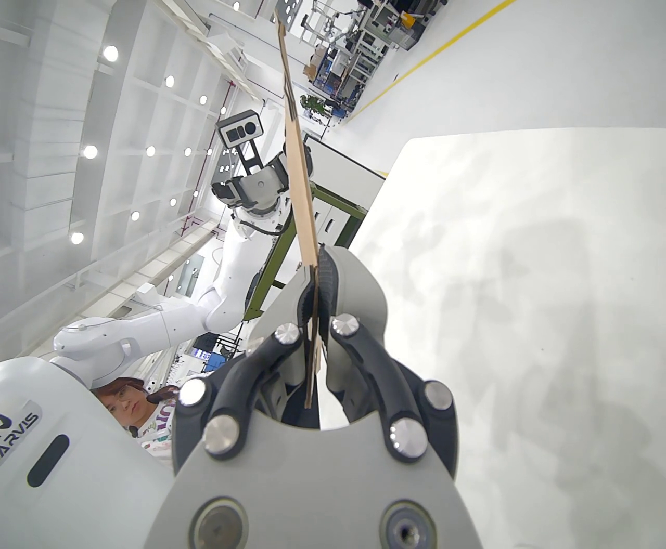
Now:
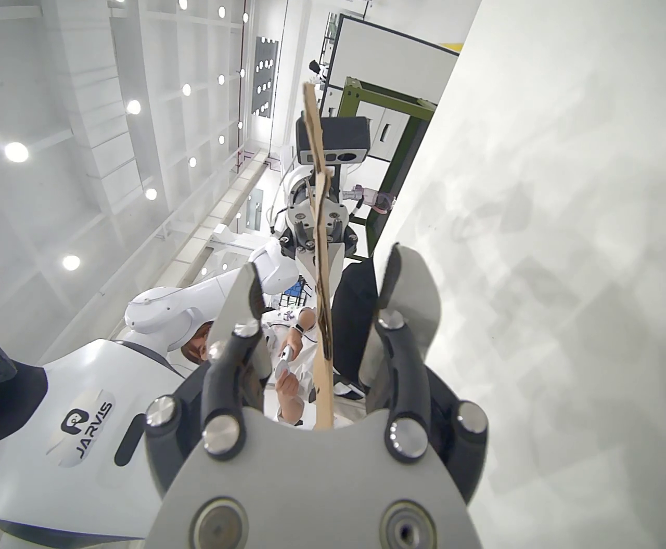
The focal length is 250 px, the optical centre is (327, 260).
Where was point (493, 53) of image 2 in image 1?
[402, 185]
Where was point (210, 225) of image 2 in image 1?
[135, 283]
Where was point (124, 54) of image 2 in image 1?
[98, 105]
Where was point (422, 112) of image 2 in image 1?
[359, 214]
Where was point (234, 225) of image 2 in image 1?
[164, 287]
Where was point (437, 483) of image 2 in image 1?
on the gripper
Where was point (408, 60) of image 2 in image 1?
[352, 176]
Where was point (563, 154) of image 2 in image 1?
[432, 243]
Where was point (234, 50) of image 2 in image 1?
[207, 131]
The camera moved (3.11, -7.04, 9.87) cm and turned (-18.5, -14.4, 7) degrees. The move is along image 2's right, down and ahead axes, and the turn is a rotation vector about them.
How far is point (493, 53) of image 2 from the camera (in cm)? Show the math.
Same point in image 1: (402, 185)
Lens distortion: too large to triangulate
Depth ≈ 30.5 cm
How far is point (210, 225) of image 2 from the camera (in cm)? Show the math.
Same point in image 1: (135, 283)
Lens distortion: too large to triangulate
Depth ≈ 567.1 cm
